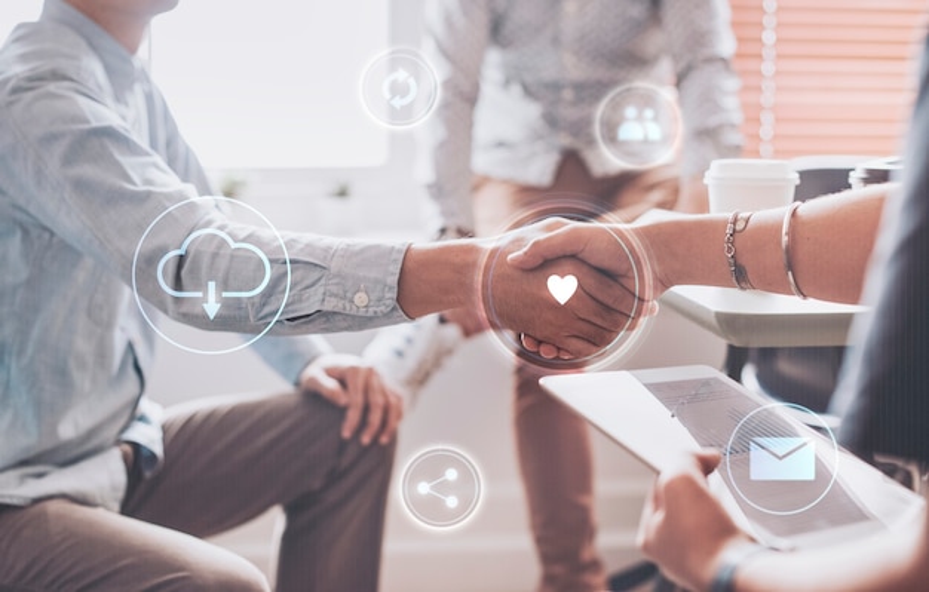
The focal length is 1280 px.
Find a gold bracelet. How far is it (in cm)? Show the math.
Position in the image: (788, 250)
Opposite edges: (791, 204), (797, 297)
Size in the image = √((797 - 791)² + (297 - 204)²) = 93 px
Physical size ≈ 7.1 cm
Distance from the camera = focal length × physical size / size in the image = 1280 × 7.1 / 93 = 97.7 cm
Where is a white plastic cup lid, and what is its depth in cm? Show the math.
Position in the image: (750, 171)
Opposite edges: (707, 171), (799, 175)
Size in the image = √((799 - 707)² + (175 - 171)²) = 92 px
Physical size ≈ 7.6 cm
Distance from the camera = focal length × physical size / size in the image = 1280 × 7.6 / 92 = 105.7 cm
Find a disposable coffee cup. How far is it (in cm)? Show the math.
Position in the image: (750, 184)
Opposite edges: (707, 187), (799, 181)
Size in the image = √((799 - 707)² + (187 - 181)²) = 92 px
Physical size ≈ 7.6 cm
Distance from the camera = focal length × physical size / size in the image = 1280 × 7.6 / 92 = 105.7 cm
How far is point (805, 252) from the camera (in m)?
0.964
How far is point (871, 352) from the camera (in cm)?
71.2
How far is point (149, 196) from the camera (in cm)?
97.3
